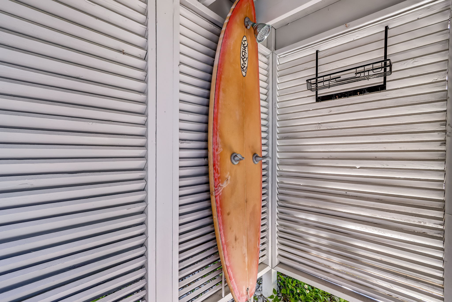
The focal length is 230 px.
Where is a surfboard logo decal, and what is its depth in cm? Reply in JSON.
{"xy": [244, 55], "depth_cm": 122.7}
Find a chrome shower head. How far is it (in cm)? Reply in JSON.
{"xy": [258, 29], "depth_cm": 121.0}
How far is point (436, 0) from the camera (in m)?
1.036
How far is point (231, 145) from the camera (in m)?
1.131
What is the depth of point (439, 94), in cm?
105.2
